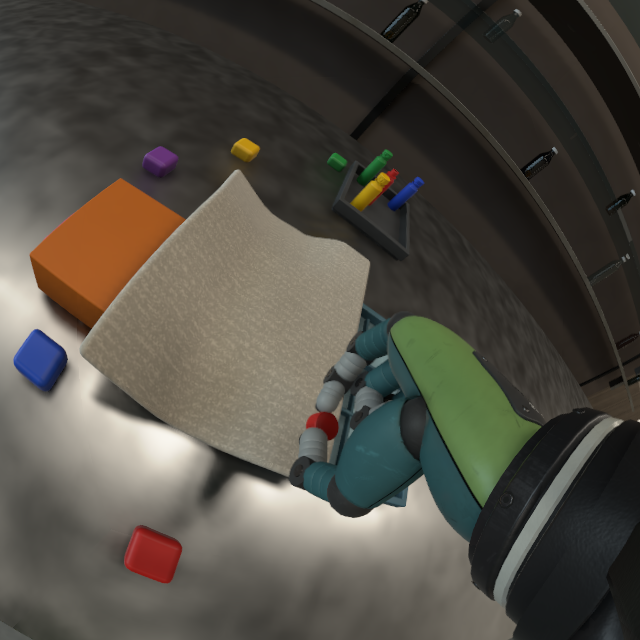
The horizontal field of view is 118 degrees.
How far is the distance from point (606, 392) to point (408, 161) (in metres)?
4.61

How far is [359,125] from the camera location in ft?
4.91

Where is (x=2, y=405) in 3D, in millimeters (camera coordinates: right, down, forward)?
(-222, 60, 128)

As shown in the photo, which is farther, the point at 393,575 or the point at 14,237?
the point at 393,575

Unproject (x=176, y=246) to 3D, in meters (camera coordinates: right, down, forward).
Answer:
(-0.105, -0.054, 0.206)

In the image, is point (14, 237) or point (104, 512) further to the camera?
point (14, 237)

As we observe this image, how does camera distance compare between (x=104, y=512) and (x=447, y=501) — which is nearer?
(x=447, y=501)

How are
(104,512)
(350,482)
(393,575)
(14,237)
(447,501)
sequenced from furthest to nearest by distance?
(393,575)
(14,237)
(104,512)
(350,482)
(447,501)

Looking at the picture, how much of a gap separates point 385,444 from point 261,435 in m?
0.14

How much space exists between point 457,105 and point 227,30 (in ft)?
4.50

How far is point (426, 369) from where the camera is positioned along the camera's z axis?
0.325 feet

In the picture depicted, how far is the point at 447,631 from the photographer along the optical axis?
0.720 feet

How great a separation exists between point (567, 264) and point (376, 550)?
7.874 feet

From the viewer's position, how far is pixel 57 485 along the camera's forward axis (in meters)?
0.13

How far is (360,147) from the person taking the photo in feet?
2.32

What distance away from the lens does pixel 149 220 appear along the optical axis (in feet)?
0.70

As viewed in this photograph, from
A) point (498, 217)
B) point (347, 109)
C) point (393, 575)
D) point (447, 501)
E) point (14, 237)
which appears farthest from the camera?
point (498, 217)

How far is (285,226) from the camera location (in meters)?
0.36

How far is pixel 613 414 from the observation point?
3524 mm

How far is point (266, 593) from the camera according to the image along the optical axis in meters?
0.17

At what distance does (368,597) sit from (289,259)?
0.35 metres

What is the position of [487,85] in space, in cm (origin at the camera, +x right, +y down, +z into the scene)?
(88.4, -123.7, 113.2)

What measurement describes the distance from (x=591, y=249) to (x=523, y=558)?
2.52 metres
